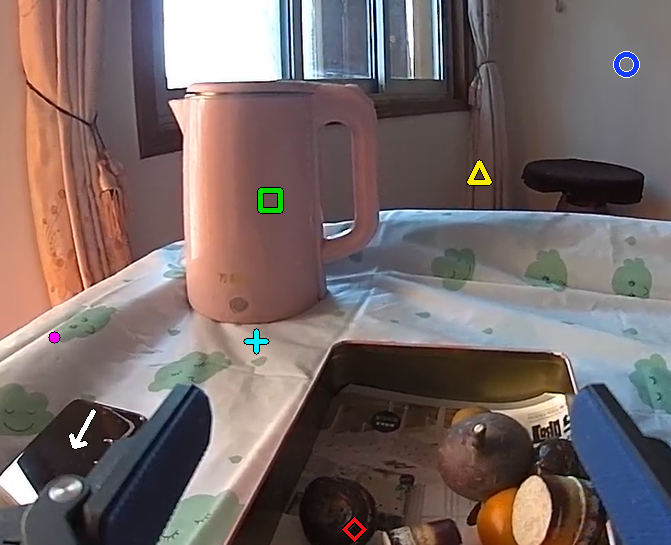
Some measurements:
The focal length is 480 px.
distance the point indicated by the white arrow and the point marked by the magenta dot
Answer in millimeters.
125 mm
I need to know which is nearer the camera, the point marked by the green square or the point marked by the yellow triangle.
the point marked by the green square
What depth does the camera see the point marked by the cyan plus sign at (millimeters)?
401 mm
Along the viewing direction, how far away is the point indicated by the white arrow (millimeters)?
260 mm
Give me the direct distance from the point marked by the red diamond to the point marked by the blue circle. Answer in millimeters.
2608 mm
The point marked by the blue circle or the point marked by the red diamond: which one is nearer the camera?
the point marked by the red diamond
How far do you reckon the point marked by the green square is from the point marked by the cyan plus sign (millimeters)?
121 mm
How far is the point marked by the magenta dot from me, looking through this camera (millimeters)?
349 mm
